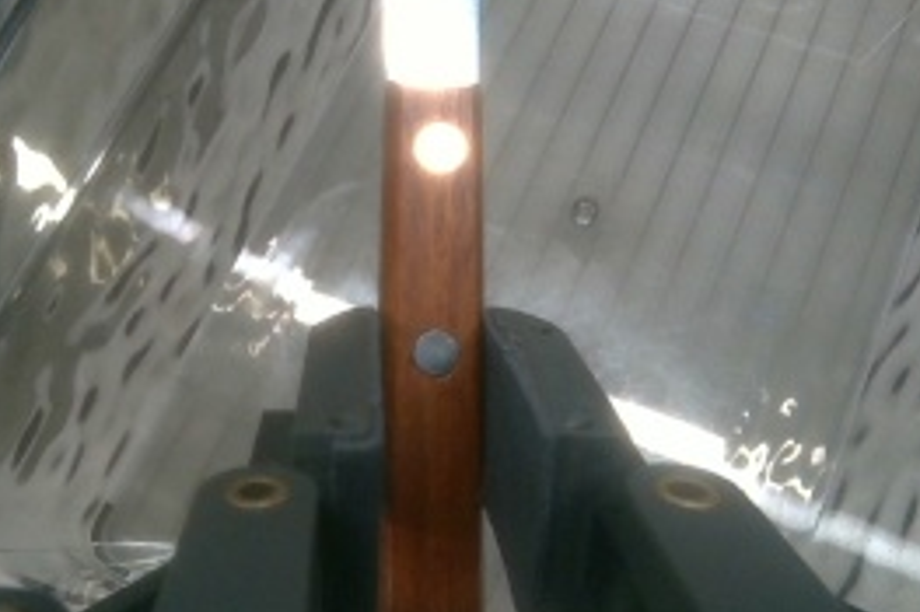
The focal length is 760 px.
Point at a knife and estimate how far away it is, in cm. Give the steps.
Pixel: (432, 215)
Edge pixels: (383, 318), (480, 318)
Span in pixels = 480 - 383 = 97 px
Physical span ~ 1.1 cm
Depth = focal length * physical span / span in pixels = 760 * 1.1 / 97 = 8.6 cm
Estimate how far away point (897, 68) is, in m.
0.196
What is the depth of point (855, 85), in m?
0.196
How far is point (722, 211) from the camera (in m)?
0.190
